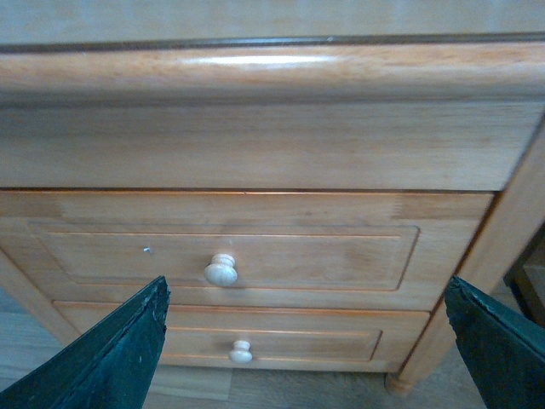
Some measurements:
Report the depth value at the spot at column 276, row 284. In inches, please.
11.5
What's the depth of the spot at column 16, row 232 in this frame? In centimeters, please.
26.3
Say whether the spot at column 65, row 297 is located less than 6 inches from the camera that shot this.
no
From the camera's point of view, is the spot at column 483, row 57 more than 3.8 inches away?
yes
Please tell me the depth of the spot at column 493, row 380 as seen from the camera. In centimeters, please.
8.1
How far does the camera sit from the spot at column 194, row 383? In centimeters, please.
52.2
